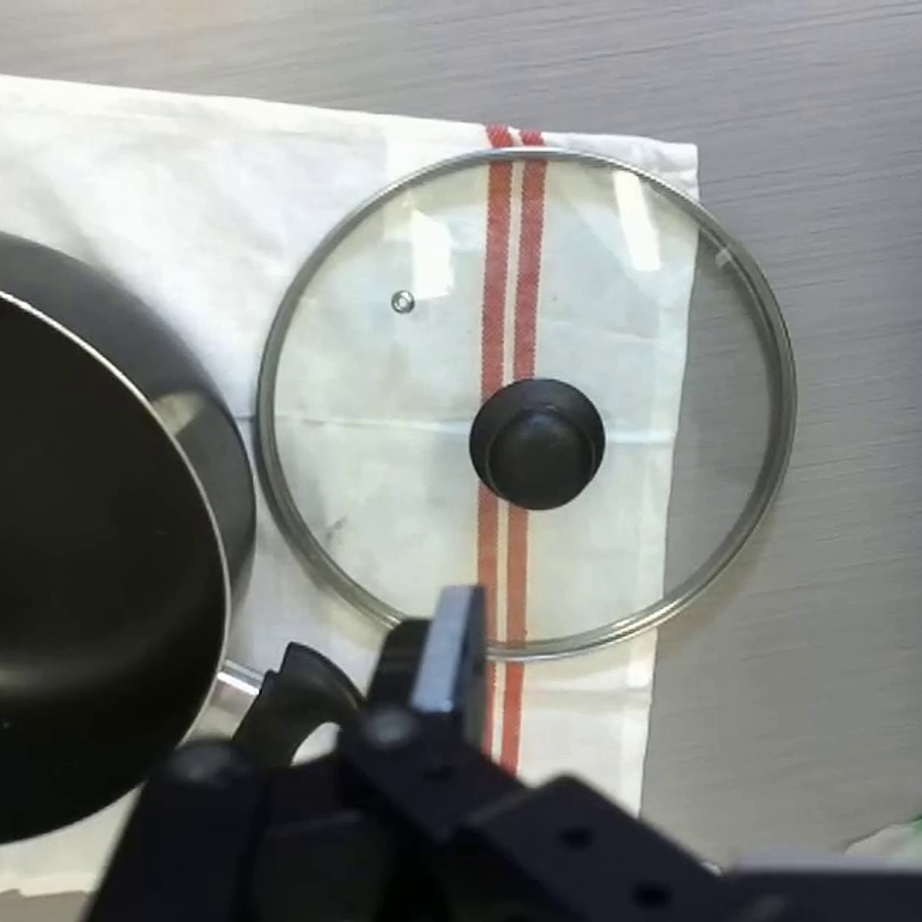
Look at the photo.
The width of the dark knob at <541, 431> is 5.6 centimetres.
